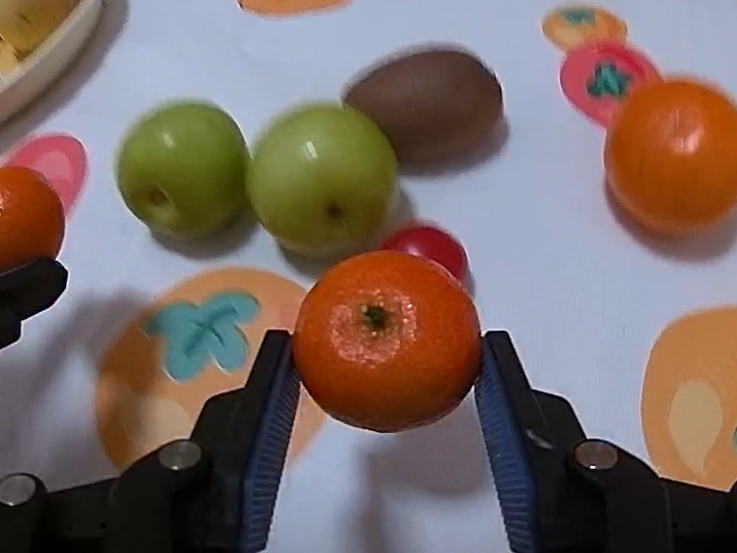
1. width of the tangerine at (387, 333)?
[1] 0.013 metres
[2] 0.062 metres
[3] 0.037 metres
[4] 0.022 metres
3
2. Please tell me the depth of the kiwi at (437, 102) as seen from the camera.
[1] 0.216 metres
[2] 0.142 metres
1
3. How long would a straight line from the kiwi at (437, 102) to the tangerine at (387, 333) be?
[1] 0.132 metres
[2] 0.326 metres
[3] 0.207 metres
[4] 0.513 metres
1
